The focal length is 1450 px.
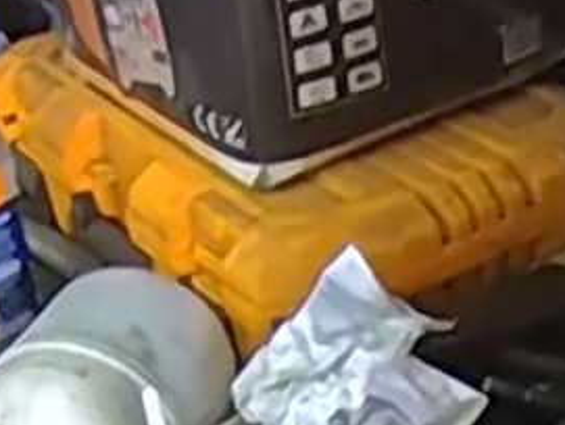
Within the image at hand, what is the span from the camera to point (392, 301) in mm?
772

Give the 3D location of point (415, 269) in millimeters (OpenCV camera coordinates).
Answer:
(80, 34, 872)

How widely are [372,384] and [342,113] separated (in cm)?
25.1

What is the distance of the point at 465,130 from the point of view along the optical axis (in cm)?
94.8

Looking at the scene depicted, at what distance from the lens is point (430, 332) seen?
761mm

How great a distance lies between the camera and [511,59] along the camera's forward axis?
3.168ft

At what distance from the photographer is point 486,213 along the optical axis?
88.2 cm

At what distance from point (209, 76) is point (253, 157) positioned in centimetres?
6.1

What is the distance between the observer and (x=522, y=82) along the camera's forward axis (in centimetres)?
99.1

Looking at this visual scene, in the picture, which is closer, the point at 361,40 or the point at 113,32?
the point at 361,40

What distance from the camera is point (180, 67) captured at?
3.098ft

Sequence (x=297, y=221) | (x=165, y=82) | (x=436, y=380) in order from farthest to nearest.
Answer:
1. (x=165, y=82)
2. (x=297, y=221)
3. (x=436, y=380)

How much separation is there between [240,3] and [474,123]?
196mm

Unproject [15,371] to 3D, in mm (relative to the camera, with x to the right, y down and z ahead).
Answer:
(-140, 83, 784)

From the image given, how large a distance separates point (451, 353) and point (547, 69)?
0.298 m

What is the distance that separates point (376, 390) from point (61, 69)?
50.6cm

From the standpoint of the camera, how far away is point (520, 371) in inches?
31.02

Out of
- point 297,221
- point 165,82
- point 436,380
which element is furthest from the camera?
point 165,82

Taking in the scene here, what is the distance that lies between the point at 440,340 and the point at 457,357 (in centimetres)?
2.0

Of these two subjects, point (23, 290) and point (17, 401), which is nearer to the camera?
point (17, 401)

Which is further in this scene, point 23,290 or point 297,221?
point 23,290

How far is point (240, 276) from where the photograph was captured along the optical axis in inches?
33.24

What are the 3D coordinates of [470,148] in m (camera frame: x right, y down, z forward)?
(0.120, -0.040, 0.921)
